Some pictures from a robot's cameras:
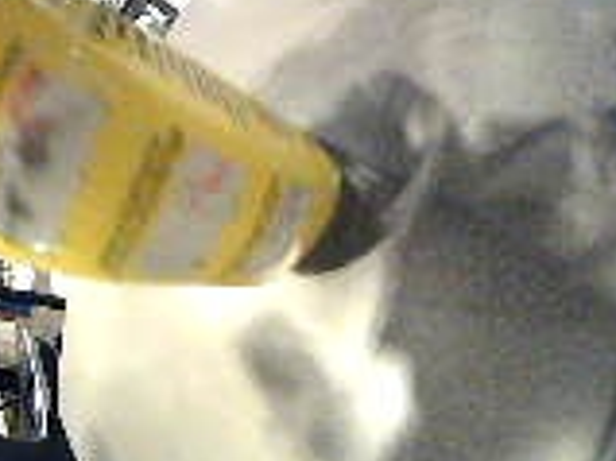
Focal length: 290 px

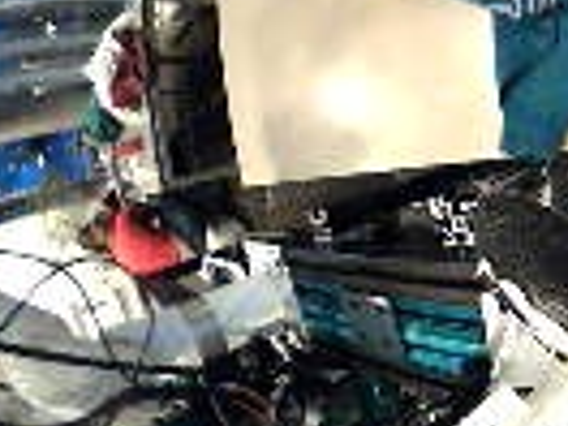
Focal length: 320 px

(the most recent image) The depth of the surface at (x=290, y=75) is 50.2 cm.
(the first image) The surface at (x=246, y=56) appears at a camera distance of 16.5 cm.
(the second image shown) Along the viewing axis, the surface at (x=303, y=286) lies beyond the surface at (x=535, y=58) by 32.7 cm.
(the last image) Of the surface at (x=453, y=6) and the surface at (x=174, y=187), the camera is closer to the surface at (x=453, y=6).
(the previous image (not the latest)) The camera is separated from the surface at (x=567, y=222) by 6.2 cm.
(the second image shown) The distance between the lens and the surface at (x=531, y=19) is 17.6 cm.
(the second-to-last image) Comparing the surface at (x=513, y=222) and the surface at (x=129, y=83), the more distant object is the surface at (x=513, y=222).
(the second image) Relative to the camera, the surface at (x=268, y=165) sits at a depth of 61.8 cm.
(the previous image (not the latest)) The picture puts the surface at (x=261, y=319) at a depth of 11.6 cm.
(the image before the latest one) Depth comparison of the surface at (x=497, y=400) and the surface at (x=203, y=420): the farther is the surface at (x=203, y=420).
